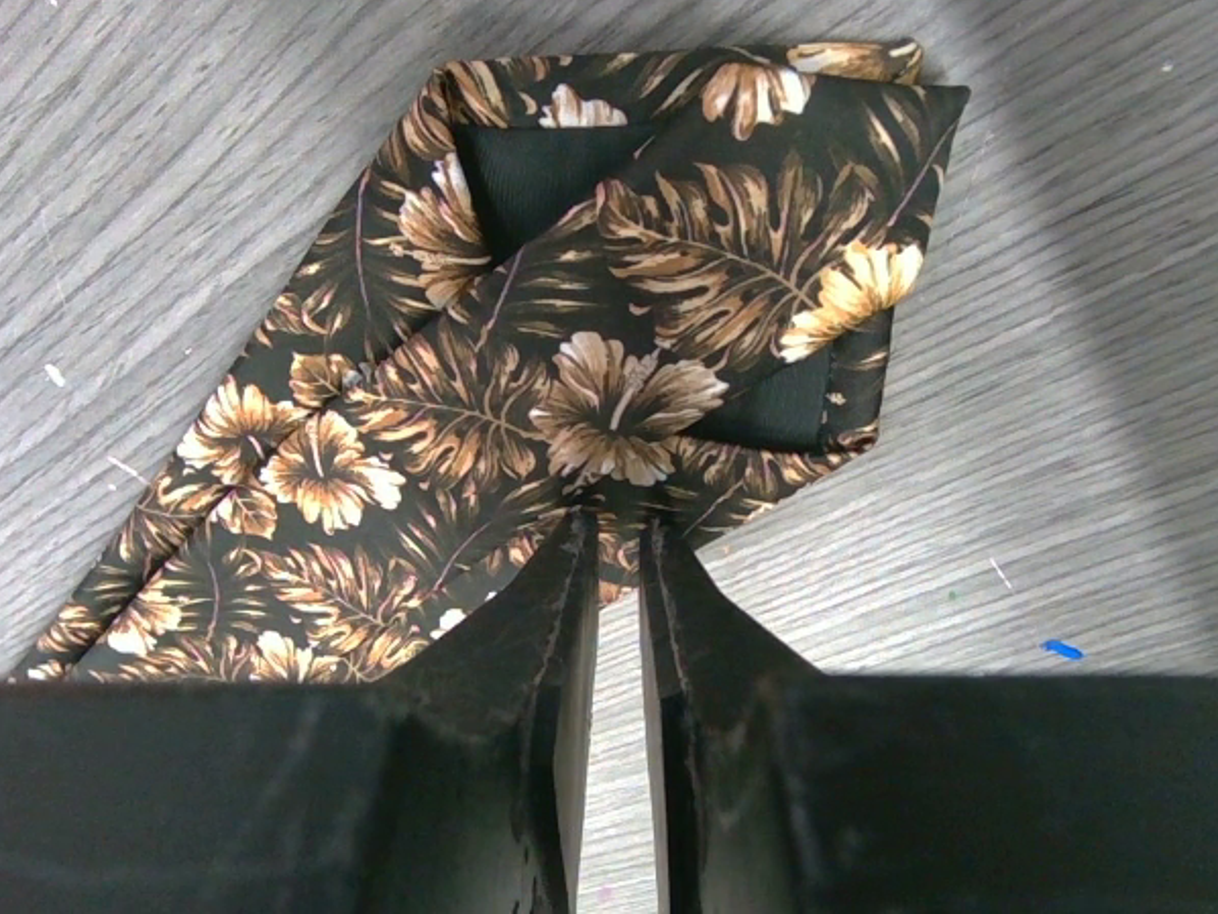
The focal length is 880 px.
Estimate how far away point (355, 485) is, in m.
0.14
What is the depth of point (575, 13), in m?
0.10
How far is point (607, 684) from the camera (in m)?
0.18
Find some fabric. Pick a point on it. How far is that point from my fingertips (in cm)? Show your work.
Where the fingertips would meet: pixel (611, 543), depth ≈ 14.9 cm
Fabric: pixel (577, 324), depth ≈ 12.2 cm
Ahead = object depth - fingertip depth = 12.2 - 14.9 = -2.7 cm
Right of the fingertips ≈ -0.4 cm
Down from the fingertips ≈ -3.4 cm
Straight-line distance = sqrt(ahead^2 + right^2 + down^2) = sqrt((-2.7)^2 + (-0.4)^2 + (-3.4)^2) = 4.4 cm
